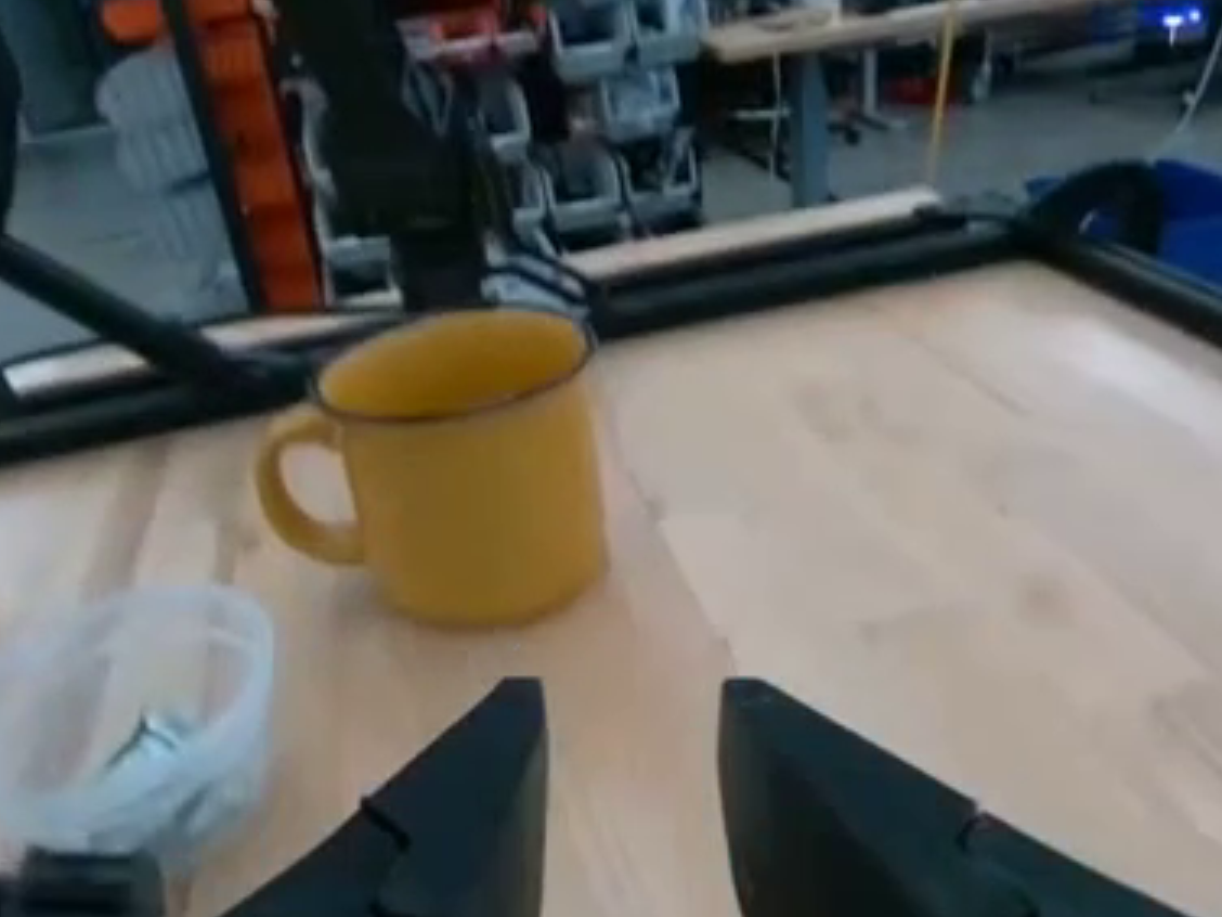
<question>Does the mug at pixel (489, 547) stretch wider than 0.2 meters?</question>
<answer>Nope</answer>
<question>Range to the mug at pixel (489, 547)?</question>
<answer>Somewhere near 38.7 centimeters.</answer>
